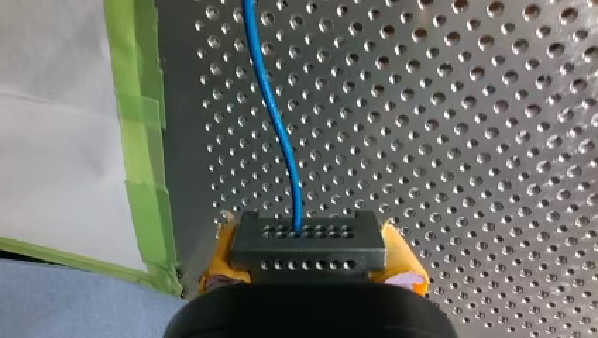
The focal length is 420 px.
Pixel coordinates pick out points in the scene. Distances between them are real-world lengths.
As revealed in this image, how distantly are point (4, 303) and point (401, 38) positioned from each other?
0.573 m

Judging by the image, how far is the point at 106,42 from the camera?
12.95 inches

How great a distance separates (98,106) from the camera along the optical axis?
36.6cm

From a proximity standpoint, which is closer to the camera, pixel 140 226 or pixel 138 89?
pixel 138 89

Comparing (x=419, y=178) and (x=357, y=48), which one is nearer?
(x=357, y=48)

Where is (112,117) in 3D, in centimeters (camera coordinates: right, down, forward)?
(-16.3, -5.5, 36.7)

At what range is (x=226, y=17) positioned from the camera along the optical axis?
0.294 metres

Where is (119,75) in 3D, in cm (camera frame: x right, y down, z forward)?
(-14.5, -8.5, 34.1)

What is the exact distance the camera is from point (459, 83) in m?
0.284

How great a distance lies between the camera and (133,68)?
1.097 ft

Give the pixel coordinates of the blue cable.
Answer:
(278,120)

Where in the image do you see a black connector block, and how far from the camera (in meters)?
(308,244), 0.121 meters

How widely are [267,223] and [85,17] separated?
0.921 feet

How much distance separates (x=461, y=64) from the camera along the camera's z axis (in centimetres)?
27.3

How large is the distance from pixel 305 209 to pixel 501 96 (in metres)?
0.176

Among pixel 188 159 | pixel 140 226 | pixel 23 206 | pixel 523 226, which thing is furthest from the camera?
pixel 23 206

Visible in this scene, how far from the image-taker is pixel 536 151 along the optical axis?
296mm

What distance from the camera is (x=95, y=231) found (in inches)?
18.31

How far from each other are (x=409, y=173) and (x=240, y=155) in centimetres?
13.8
